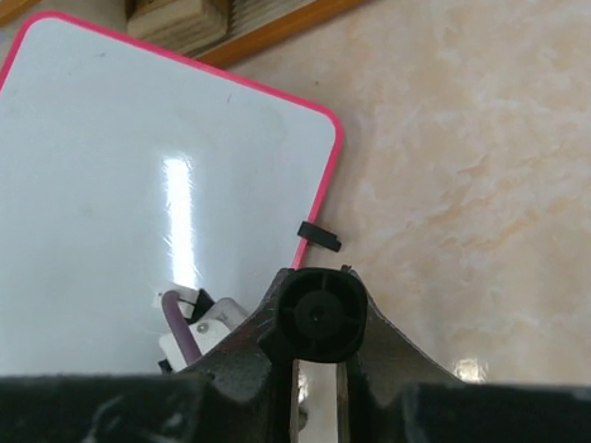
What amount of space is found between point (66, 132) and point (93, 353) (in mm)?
178

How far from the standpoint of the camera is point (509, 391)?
3.3cm

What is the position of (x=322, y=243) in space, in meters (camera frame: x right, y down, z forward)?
(0.022, 0.018, 0.404)

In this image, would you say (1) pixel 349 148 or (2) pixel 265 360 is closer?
(2) pixel 265 360

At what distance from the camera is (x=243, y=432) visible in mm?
50

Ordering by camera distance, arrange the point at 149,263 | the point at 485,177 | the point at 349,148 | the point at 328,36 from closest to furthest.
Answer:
the point at 485,177
the point at 149,263
the point at 349,148
the point at 328,36

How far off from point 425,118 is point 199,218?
0.679 ft

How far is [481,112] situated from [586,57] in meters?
0.09

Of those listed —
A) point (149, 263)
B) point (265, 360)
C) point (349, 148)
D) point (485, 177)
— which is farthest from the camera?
point (349, 148)

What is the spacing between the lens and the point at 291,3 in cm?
51.7

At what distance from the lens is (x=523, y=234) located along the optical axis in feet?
1.15

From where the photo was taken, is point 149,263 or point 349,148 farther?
point 349,148

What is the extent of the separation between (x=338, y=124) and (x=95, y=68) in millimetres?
205

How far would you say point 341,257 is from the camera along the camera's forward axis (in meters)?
0.42

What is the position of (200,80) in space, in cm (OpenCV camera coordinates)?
(-7.9, -11.8, 41.8)

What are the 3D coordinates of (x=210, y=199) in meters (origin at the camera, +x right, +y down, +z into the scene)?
(-0.068, -0.018, 0.409)

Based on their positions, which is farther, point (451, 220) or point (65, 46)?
point (65, 46)

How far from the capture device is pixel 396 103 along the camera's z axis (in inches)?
17.05

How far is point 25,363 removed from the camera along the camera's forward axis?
0.40 m

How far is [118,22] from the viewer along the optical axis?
1.874ft

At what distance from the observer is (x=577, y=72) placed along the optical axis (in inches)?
14.12

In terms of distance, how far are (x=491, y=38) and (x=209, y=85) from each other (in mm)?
241

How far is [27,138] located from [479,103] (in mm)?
365
